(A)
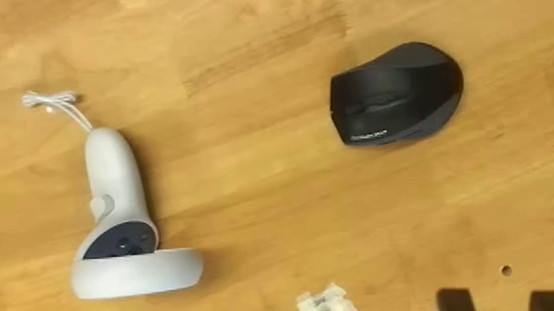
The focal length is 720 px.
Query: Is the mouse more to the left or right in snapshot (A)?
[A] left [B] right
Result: [B]
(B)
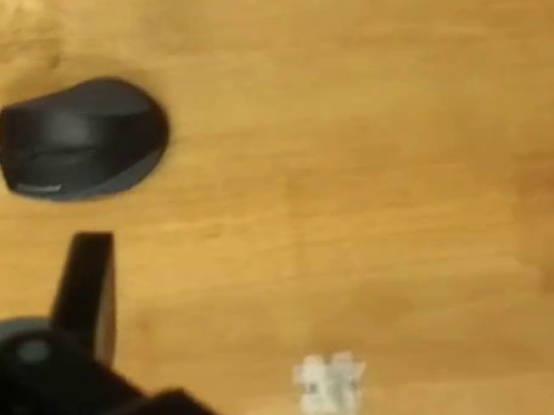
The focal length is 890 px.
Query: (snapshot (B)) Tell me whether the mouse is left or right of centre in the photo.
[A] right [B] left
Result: [B]
